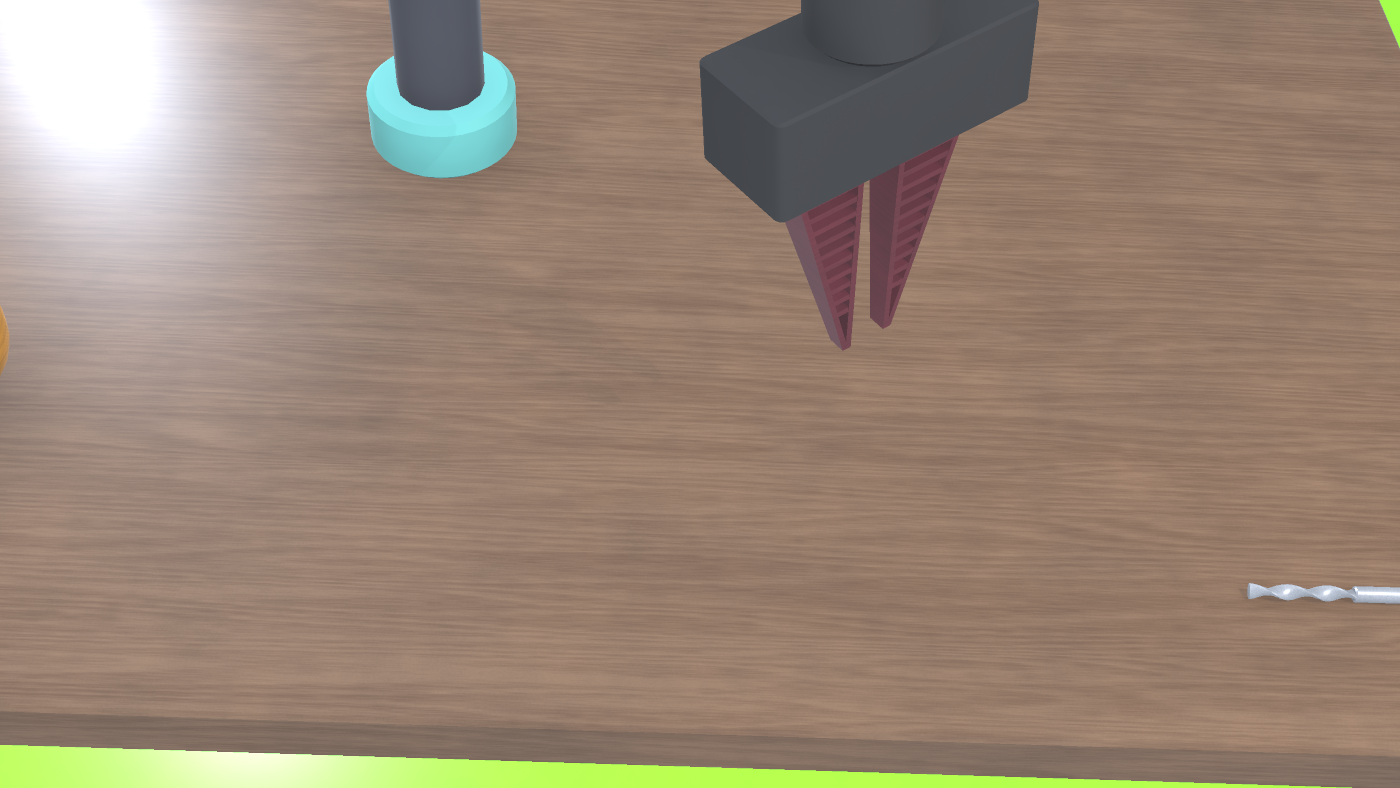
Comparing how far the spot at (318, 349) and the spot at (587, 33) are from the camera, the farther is the spot at (587, 33).
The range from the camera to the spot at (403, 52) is 34.1 inches.
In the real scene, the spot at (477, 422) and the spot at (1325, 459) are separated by 15.5 inches, point to point.
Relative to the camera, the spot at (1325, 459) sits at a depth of 31.6 inches.
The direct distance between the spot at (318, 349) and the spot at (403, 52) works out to 6.3 inches.
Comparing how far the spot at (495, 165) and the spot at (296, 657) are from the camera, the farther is the spot at (495, 165).
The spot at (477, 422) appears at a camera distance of 31.2 inches.
